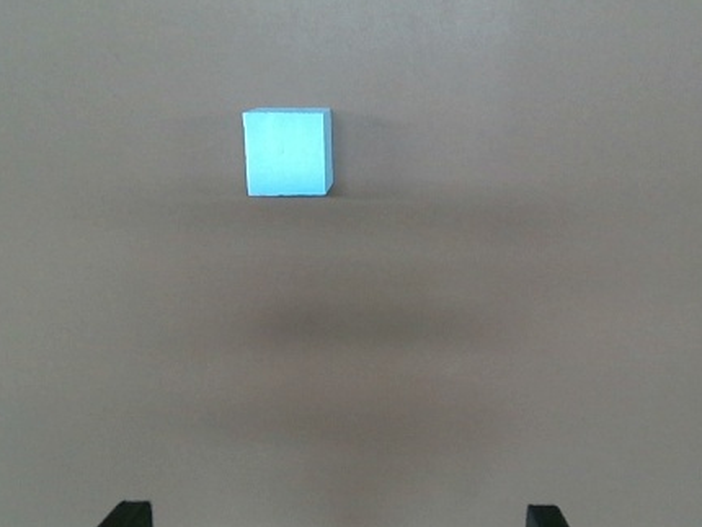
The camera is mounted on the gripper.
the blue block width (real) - 0.064 metres
